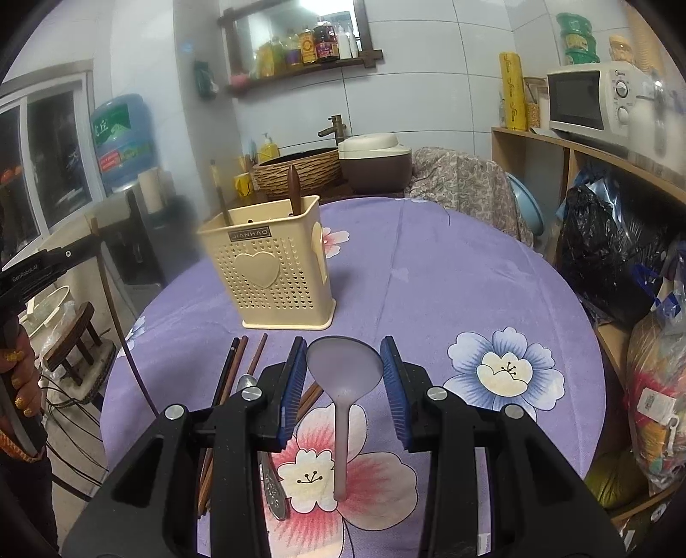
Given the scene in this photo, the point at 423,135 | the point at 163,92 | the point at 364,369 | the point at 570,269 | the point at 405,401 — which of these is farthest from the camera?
the point at 423,135

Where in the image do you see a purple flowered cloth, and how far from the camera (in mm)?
[450, 278], 376 mm

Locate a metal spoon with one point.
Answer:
[272,485]

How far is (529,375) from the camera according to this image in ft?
0.704

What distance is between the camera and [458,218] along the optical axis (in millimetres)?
535

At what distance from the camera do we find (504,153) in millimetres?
1023

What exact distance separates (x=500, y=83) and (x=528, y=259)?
3.637 feet

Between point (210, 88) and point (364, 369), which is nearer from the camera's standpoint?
point (364, 369)

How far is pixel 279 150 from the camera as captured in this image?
121.2cm

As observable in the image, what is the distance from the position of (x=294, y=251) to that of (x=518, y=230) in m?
0.862

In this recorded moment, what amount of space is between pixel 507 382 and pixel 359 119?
121.9cm

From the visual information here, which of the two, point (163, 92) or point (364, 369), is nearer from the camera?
point (364, 369)

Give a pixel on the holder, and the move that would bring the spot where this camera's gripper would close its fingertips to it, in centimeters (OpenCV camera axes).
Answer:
(274,275), offset (-8.0, -3.9, 16.5)

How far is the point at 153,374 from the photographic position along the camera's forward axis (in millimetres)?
290

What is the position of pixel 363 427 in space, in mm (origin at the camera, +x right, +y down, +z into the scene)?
(18, 138, 215)

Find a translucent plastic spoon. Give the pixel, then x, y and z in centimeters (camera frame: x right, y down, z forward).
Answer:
(343, 412), at (0.0, 6.2, 11.0)

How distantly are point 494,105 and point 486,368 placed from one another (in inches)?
50.51

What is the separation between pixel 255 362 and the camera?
298mm

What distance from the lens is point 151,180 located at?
0.737m

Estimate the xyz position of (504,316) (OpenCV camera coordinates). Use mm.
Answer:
(207, 51, 292)

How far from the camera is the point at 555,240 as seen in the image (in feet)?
2.570
